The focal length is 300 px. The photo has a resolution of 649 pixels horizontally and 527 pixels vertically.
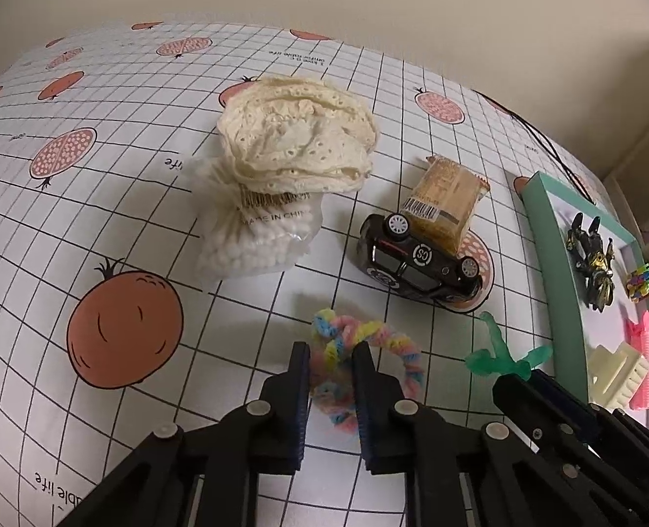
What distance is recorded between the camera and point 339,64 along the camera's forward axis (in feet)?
0.963

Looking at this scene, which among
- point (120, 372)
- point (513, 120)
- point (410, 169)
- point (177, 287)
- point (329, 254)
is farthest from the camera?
point (513, 120)

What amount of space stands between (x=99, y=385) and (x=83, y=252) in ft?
0.256

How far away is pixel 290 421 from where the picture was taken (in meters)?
0.074

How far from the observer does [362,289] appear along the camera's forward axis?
0.525ft

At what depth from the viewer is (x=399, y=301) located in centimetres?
16.1

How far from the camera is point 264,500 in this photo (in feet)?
0.328

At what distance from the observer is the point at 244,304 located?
0.143m

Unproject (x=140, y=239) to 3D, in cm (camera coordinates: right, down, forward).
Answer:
(-10.4, -1.4, 14.8)

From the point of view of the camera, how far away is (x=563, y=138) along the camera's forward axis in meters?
0.402

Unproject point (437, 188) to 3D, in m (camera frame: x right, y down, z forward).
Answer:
(0.071, -0.048, 0.176)

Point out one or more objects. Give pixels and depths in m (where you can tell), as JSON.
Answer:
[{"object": "grid tablecloth", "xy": [84, 212], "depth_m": 0.147}, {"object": "cream lace cloth", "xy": [299, 138]}, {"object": "black toy car", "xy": [419, 261], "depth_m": 0.141}, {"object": "pastel fuzzy ring", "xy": [400, 349]}, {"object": "wrapped biscuit pack", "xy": [446, 200], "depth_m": 0.169}]

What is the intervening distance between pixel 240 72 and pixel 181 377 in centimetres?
27.6

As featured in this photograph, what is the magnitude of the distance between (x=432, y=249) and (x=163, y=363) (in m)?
0.141

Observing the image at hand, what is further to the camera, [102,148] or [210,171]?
[102,148]

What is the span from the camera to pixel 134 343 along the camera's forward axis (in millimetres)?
121

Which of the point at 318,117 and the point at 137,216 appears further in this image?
the point at 137,216

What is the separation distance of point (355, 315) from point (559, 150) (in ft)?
1.485
